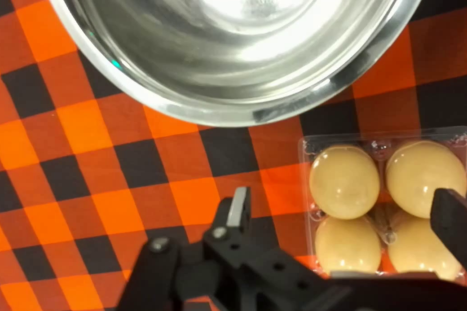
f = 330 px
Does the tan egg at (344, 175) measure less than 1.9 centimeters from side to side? No.
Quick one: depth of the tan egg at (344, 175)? 19.4 centimeters.
